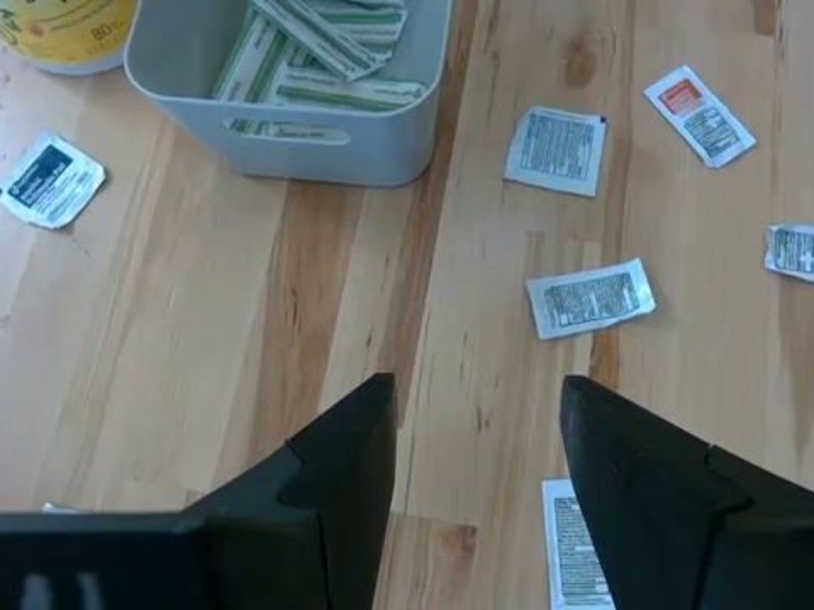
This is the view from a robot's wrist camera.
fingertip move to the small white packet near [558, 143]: 58mm right, 38mm up, 225mm forward
